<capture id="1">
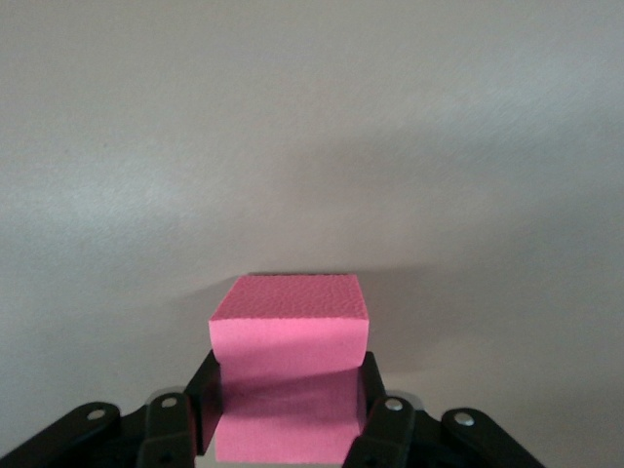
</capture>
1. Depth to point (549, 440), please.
around 212 mm
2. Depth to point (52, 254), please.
around 195 mm
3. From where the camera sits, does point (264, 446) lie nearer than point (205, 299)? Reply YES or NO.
YES
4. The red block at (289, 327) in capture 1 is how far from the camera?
around 141 mm
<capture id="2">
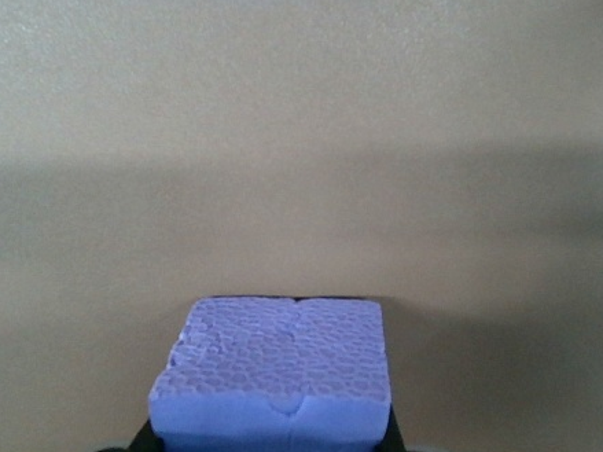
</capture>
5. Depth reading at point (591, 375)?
around 185 mm
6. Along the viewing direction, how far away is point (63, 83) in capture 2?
around 154 mm
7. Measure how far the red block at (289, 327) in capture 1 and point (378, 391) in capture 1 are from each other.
around 39 mm
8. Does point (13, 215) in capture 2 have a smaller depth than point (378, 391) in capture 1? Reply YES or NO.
NO
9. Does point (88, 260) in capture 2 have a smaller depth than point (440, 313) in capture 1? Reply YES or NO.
YES
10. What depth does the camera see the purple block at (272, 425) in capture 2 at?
around 115 mm
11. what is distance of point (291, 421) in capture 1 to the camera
around 151 mm
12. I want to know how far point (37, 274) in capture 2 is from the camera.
around 167 mm
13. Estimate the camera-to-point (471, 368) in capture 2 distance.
around 181 mm
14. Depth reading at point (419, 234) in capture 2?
around 169 mm
